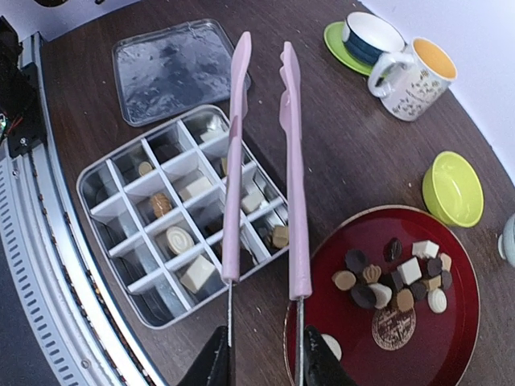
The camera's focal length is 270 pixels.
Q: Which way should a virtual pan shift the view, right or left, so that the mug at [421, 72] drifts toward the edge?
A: left
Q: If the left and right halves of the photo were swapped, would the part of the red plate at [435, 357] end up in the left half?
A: yes
